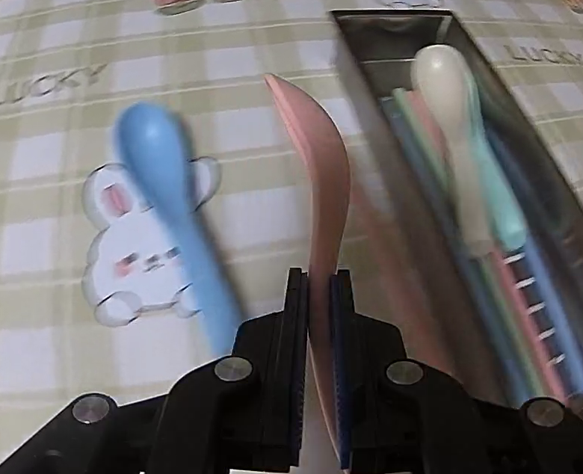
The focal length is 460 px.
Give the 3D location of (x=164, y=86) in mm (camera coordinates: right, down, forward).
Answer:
(-84, -95, 280)

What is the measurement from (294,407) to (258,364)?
1.4cm

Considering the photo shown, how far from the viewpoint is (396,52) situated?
30.4 cm

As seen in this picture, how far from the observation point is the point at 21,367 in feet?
0.617

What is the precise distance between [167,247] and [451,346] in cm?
14.7

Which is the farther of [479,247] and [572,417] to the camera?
[479,247]

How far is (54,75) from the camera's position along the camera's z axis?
0.278 metres

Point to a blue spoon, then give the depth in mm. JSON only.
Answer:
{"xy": [164, 181], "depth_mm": 231}

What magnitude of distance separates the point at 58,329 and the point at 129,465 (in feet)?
0.495

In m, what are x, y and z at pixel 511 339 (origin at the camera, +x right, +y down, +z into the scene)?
(0.111, 0.056, 0.213)

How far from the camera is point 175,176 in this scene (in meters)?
0.232

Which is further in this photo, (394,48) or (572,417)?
(394,48)

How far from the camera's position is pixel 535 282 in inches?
9.00

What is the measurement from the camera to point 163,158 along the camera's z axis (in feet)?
0.775

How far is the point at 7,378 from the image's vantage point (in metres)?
0.184

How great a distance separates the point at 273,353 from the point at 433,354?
0.460ft

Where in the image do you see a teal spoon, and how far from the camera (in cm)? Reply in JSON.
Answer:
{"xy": [504, 205], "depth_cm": 23.4}

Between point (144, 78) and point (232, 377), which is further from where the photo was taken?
point (144, 78)

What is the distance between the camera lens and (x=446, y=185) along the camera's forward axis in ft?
0.830

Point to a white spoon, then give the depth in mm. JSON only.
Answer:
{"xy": [451, 108], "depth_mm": 260}

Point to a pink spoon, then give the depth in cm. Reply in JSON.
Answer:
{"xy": [320, 158], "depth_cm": 13.3}
